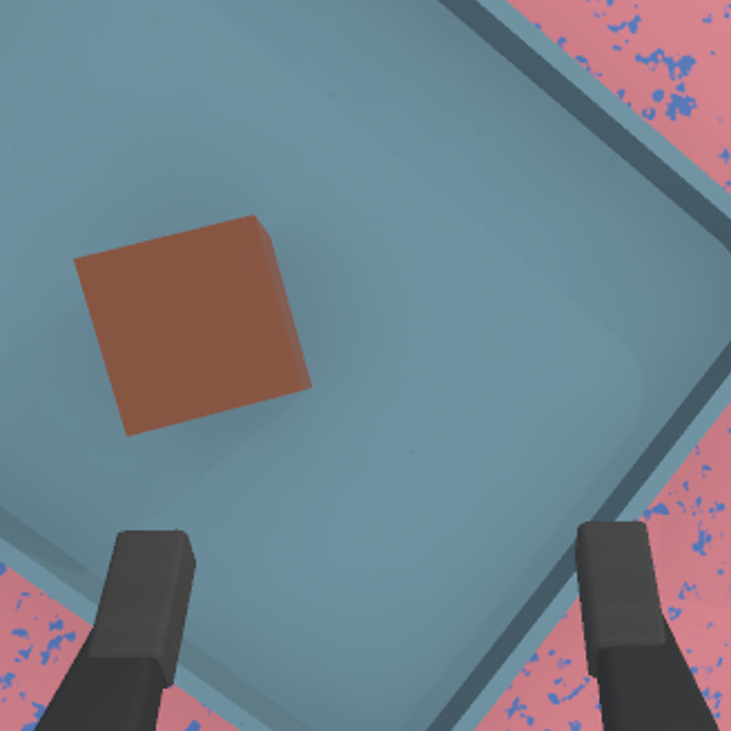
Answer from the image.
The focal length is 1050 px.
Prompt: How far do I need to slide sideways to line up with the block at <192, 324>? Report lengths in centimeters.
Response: Left by 3.8 cm

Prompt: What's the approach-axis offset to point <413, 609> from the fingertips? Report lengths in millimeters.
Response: 43 mm

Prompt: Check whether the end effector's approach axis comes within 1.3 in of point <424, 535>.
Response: No

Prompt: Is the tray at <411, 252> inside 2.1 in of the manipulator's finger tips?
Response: No

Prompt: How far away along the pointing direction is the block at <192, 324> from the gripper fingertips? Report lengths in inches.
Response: 2.3 in

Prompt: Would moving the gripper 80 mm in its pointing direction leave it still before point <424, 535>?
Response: No

